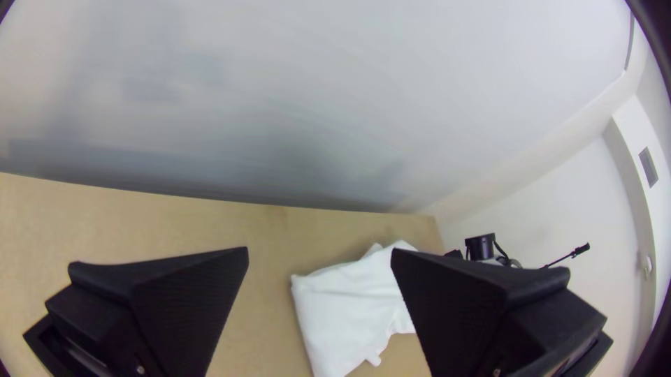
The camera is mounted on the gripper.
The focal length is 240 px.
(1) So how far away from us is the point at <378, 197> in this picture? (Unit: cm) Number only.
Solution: 83.9
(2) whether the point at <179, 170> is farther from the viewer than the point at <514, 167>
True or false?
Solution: False.
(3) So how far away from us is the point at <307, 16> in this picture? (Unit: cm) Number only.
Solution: 23.2
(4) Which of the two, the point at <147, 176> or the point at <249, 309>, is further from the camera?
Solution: point at <147, 176>
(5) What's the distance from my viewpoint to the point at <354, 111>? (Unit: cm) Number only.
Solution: 41.5
